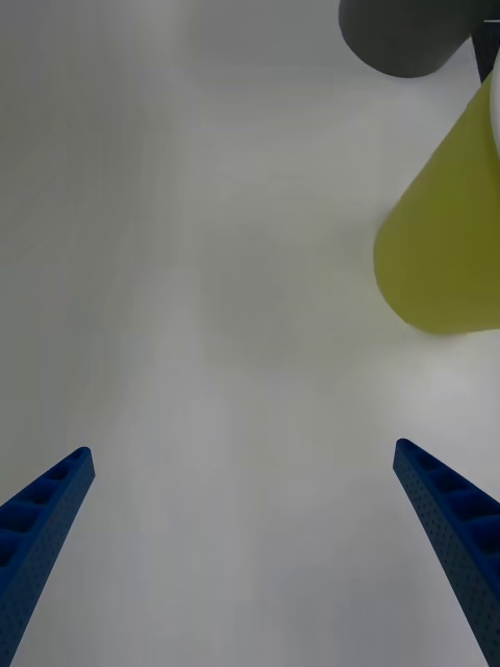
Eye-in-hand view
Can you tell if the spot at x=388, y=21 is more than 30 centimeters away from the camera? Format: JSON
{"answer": true}
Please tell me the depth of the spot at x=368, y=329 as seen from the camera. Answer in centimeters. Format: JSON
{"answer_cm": 42.9}
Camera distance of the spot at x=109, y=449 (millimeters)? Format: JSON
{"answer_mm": 370}
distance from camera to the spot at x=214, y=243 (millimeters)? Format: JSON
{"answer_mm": 422}
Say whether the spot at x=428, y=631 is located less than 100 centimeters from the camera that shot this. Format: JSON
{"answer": true}
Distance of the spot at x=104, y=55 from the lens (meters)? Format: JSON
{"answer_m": 0.443}
